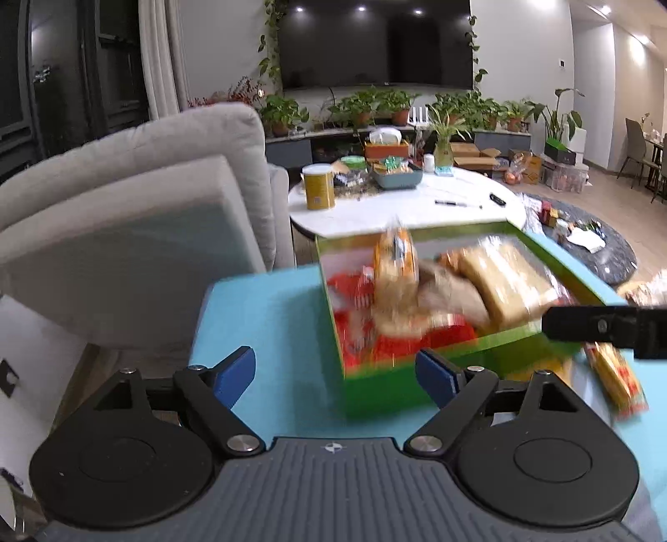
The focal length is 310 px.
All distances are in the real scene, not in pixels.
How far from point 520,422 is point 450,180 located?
1096 millimetres

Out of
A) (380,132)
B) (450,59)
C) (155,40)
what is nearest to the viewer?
(380,132)

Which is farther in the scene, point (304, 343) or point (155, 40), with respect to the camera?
point (155, 40)

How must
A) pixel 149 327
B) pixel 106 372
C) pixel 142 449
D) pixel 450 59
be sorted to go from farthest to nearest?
pixel 450 59, pixel 106 372, pixel 149 327, pixel 142 449

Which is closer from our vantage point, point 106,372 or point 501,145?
point 106,372

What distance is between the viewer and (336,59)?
6.205 feet

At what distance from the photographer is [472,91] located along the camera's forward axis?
2.12 m

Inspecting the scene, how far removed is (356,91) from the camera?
207.9 centimetres

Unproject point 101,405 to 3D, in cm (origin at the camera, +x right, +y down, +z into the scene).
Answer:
(-6.8, 3.6, 6.6)

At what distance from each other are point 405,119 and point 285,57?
3.357ft

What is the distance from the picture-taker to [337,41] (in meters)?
1.81

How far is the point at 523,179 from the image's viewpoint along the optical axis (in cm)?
218.2

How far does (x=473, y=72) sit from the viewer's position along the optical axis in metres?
2.04

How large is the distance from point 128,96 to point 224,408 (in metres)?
2.22

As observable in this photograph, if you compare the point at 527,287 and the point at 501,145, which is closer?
the point at 527,287

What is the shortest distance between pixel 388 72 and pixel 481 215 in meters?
1.86

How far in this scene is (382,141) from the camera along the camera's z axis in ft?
3.75

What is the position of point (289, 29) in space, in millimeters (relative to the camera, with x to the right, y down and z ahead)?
(-328, -1814, 1706)

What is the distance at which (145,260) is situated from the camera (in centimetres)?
38.0

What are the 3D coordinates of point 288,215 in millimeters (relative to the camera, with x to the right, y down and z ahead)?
(-120, -170, 794)

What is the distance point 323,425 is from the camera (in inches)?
9.46

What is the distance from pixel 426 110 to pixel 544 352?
2.49 meters

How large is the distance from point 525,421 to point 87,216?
1.501ft
